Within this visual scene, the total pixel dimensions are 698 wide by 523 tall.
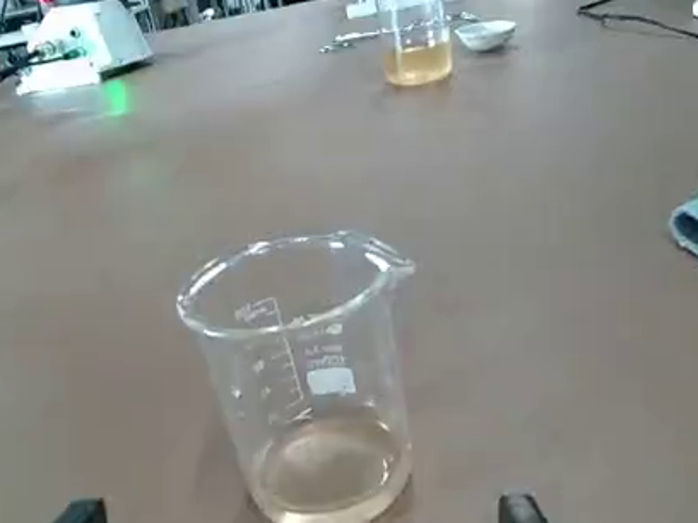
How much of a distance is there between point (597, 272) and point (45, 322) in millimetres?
273

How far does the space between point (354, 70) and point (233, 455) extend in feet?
2.09

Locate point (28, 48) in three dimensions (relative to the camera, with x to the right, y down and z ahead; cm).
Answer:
(-51.8, -34.4, 106.4)

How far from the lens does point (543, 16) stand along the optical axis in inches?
36.16

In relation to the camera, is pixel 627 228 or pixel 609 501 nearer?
pixel 609 501

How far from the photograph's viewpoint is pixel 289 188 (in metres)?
0.46

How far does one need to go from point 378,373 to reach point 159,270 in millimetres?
215

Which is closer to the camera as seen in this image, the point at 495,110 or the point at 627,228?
the point at 627,228

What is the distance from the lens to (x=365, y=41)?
96.9 cm

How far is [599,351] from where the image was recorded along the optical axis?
24.5cm

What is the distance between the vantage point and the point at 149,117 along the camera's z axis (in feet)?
2.48

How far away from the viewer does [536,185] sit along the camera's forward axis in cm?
39.4

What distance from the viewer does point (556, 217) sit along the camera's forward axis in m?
0.35

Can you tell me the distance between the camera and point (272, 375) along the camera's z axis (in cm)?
18.2

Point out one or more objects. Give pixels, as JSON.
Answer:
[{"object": "small glass beaker", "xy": [300, 383]}]

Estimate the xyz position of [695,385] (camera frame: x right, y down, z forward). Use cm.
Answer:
(11.6, 4.2, 22.1)

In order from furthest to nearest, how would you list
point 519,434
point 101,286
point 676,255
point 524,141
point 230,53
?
point 230,53
point 524,141
point 101,286
point 676,255
point 519,434

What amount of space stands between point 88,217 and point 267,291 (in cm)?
31.6
